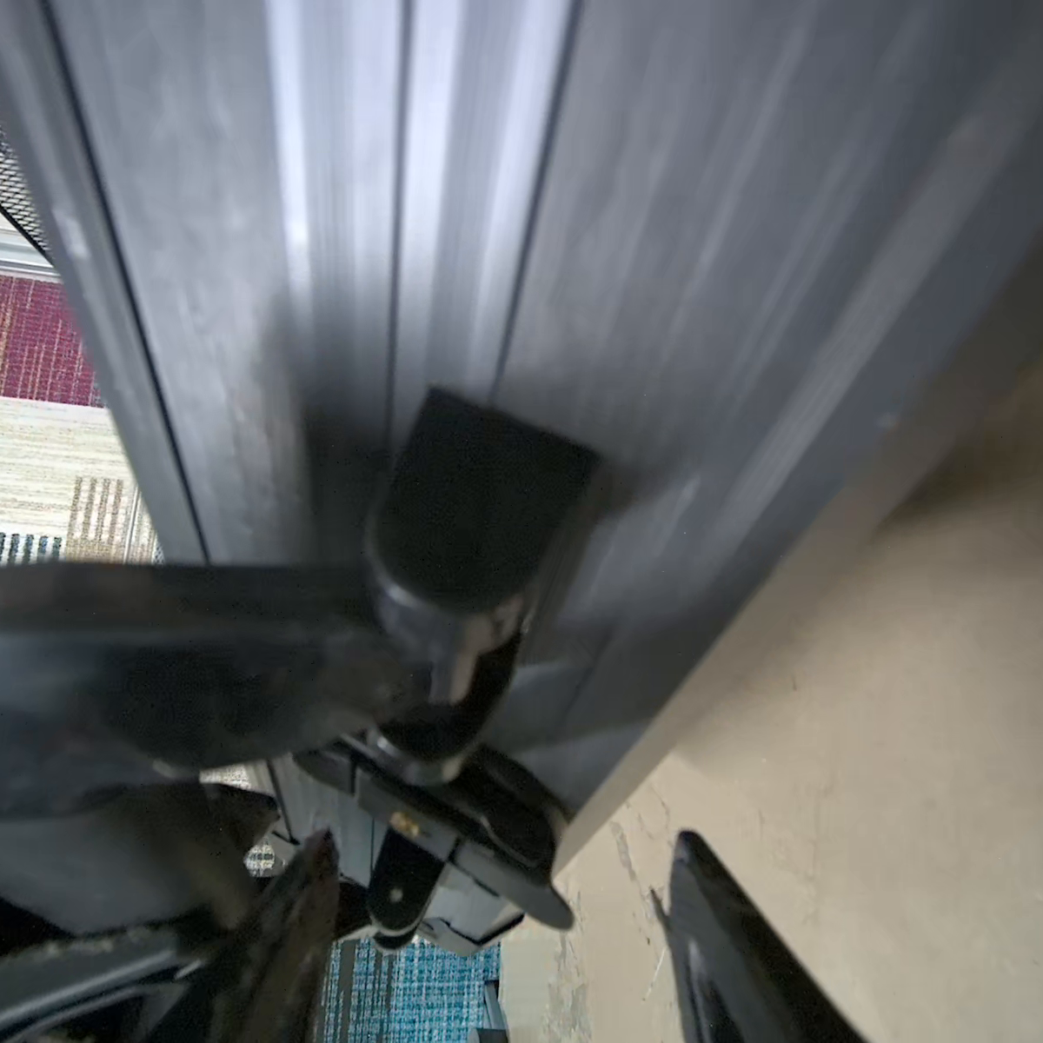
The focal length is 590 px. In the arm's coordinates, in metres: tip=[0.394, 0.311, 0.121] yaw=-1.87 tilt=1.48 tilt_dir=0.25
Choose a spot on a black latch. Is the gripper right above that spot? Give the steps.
Black latch: pixel (462, 850)
Going straight down, the gripper lands at: (505, 851)
Offset right in the image: about -0.007 m
Offset up in the image: about 0.001 m
Image right, in the arm's axes = (cos(yaw), sin(yaw)) = (cos(-1.87), sin(-1.87)) = (-0.295, -0.956)
Image up, in the arm's axes = (-sin(yaw), cos(yaw)) = (0.956, -0.295)
Move = offset right * image right + offset up * image up = -0.007 * (-0.295, -0.956) + 0.001 * (0.956, -0.295) = (0.003, 0.006) m
New position = tip + move = (0.394, 0.311) + (0.003, 0.006) = (0.397, 0.317) m
Length of the move = sqrt(0.003^2 + 0.006^2) = 0.007 m
Lined up (within 0.02 m)? 0.007 < 0.02, so yes
